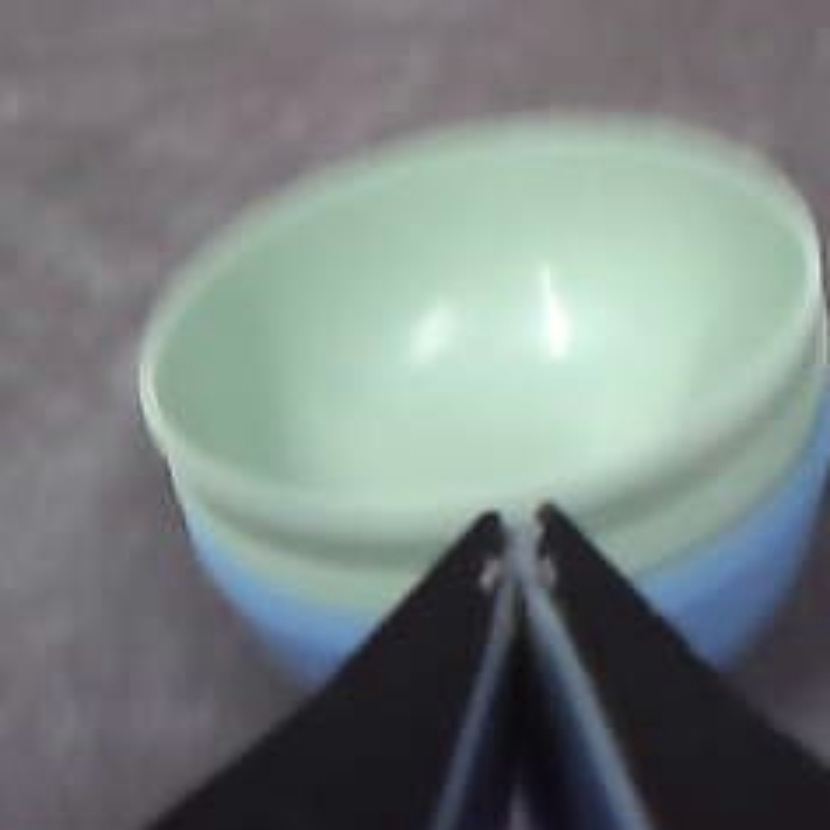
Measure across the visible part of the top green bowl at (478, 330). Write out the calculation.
Physical size ≈ 13.2 cm
Edges: (145, 341), (824, 341)
Apparent size = 824 − 145 = 679 px
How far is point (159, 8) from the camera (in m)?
0.771
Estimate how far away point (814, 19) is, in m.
0.626
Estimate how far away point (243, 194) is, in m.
0.573
